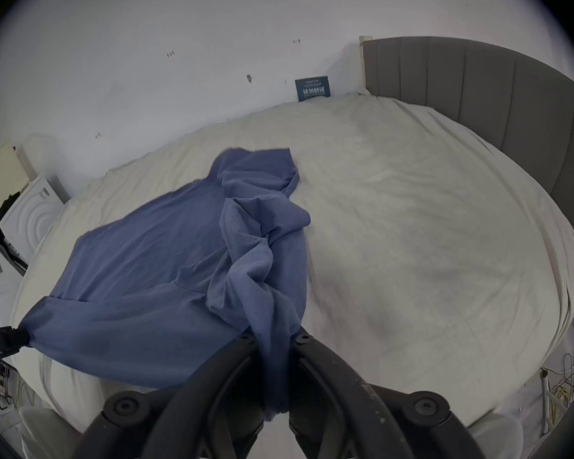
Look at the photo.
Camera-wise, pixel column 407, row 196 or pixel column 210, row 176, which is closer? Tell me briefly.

Pixel column 407, row 196 is nearer.

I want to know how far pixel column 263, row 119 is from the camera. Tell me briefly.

Roughly 701 mm from the viewpoint.

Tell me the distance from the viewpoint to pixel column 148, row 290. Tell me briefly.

209 mm.

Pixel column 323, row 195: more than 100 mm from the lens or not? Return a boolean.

true

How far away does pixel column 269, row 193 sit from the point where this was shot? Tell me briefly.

Depth: 275 mm.

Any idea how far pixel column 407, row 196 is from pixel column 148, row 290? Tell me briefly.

roughly 389 mm

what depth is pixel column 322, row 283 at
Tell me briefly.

Around 204 mm.

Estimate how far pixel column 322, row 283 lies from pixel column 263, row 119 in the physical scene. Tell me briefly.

About 708 mm, straight-line.

